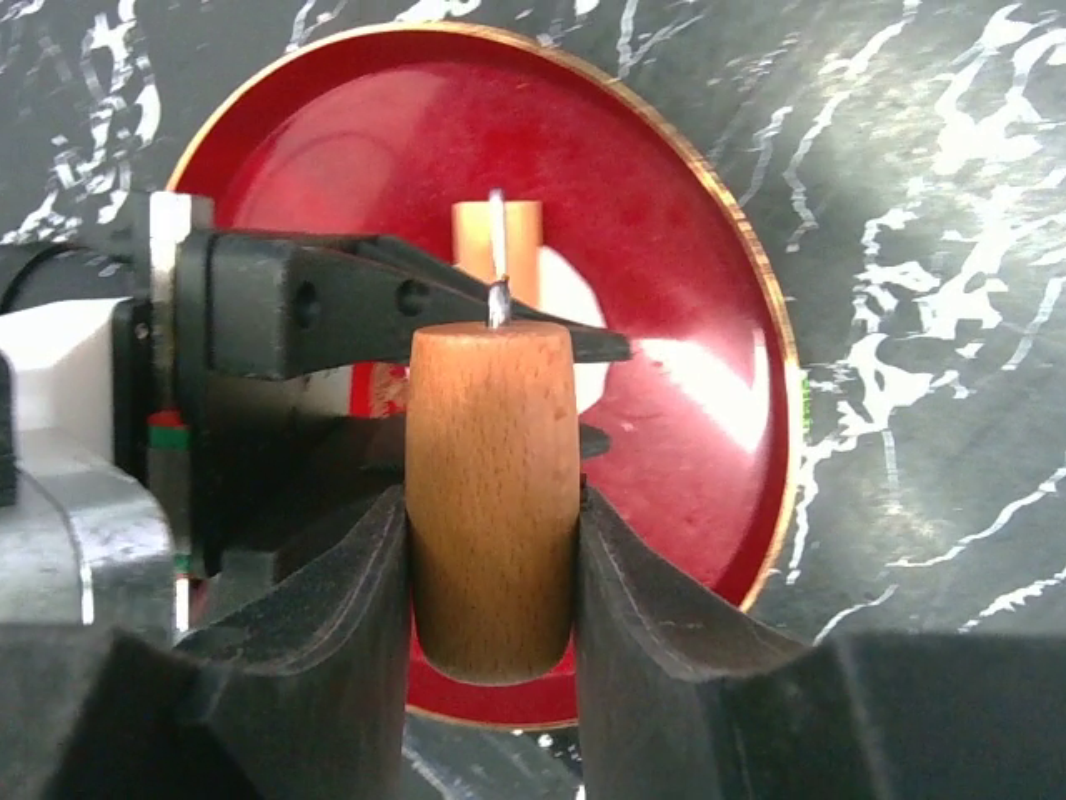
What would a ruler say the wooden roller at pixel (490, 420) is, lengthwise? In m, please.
0.059 metres
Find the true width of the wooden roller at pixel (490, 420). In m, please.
0.029 metres
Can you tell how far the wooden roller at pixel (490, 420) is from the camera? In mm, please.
116 millimetres
